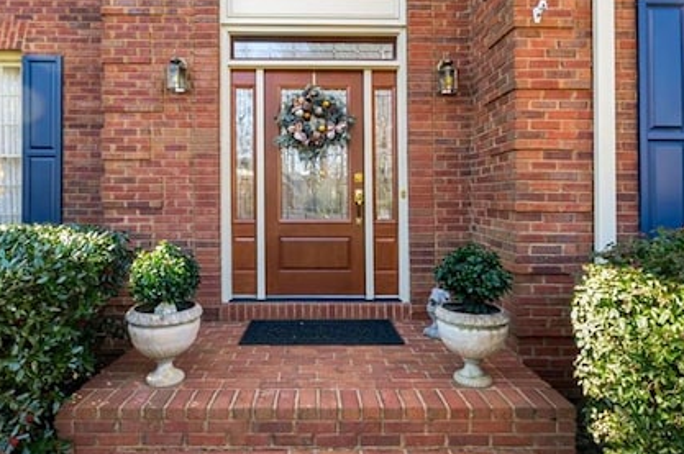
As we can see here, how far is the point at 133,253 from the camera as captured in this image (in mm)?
3525

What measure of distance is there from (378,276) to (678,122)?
2444mm

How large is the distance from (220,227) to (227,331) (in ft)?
2.88

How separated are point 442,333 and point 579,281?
3.52ft

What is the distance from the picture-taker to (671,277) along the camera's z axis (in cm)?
229

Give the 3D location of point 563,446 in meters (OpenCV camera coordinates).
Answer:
(1.16, 1.15, 2.69)

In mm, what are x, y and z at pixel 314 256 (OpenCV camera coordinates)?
(-265, 252, 4224)

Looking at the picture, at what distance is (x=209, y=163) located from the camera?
3870 millimetres

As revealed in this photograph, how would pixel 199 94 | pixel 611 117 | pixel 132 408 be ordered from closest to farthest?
1. pixel 132 408
2. pixel 611 117
3. pixel 199 94

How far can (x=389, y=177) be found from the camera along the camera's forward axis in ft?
13.9

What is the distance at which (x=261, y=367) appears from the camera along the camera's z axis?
10.0 ft

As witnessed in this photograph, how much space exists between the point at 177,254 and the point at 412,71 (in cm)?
252

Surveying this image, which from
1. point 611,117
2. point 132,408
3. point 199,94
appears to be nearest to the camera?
point 132,408

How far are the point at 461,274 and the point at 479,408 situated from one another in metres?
0.71

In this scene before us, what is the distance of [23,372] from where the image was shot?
2345mm

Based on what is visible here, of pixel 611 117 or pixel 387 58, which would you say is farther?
pixel 387 58

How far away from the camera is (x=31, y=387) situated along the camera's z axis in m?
2.39

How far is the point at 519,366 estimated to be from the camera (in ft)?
10.5

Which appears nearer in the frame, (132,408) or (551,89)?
(132,408)

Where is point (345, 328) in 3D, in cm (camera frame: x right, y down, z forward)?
(1, 81, 387)

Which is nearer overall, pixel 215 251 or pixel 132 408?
pixel 132 408

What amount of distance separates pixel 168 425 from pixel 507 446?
1815mm

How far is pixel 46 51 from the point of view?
3.88 metres
